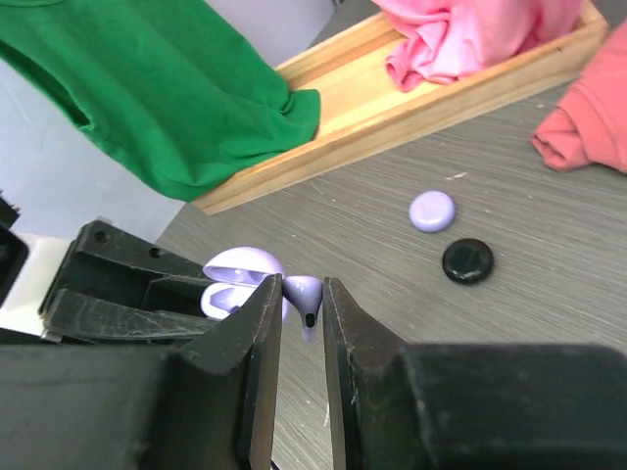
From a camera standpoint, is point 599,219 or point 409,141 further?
point 409,141

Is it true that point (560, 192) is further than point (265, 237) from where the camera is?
No

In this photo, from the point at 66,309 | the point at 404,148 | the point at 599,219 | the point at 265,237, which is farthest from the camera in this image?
the point at 265,237

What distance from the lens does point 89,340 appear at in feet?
0.702

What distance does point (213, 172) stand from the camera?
563mm

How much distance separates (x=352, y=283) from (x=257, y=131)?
31.0 cm

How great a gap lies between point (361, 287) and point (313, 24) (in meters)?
0.632

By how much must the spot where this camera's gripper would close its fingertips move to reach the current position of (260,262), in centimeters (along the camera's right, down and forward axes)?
(-2.3, -0.5, 5.4)

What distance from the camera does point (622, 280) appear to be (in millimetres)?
320

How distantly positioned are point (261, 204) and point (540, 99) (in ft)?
1.275

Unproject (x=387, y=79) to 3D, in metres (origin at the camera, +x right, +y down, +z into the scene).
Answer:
(0.120, -0.241, 0.578)

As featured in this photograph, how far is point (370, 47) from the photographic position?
623 millimetres

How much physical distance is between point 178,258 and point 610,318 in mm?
340

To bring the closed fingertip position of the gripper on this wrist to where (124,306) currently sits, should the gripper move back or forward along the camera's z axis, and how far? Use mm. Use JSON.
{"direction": "forward", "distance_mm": 69}

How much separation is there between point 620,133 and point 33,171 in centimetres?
73.5

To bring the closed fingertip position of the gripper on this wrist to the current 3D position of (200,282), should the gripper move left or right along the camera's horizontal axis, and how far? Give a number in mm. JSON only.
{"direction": "left", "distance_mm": 63}

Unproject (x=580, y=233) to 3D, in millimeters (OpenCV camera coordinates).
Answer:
(252, -5, 353)

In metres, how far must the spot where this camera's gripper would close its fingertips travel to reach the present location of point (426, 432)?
0.109

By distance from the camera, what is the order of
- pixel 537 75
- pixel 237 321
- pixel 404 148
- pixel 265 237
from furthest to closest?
1. pixel 265 237
2. pixel 404 148
3. pixel 537 75
4. pixel 237 321

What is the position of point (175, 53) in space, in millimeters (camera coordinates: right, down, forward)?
(-178, -250, 513)

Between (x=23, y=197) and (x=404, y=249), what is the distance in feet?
1.855

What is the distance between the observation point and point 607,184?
361mm

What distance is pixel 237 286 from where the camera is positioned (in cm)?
21.5

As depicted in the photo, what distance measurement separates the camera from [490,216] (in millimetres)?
403

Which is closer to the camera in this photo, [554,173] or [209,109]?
[554,173]

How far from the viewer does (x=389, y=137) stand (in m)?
0.502

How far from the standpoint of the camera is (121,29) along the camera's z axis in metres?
0.463
